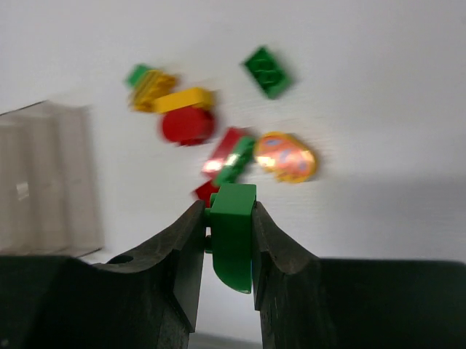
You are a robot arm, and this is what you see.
Prompt: Always grabbing the leftmost remaining item in view, which of the green lego brick at (269, 75) or the yellow brick at (198, 97) gets picked second?
Response: The green lego brick.

Prompt: Would 'it's to the right of the green lego brick at (269, 75)' be a correct hint for locating the yellow brick at (198, 97) in this photo?
Response: No.

